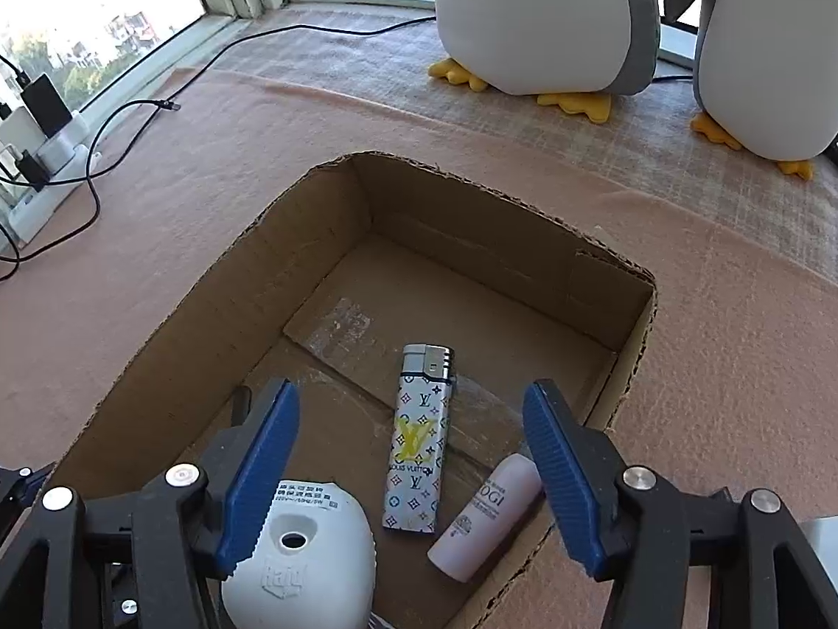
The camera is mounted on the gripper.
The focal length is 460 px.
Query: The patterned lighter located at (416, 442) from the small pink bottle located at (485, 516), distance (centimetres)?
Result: 4.3 cm.
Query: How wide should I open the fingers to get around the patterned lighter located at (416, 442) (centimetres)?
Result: 2.3 cm.
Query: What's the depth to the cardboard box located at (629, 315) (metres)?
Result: 0.171 m.
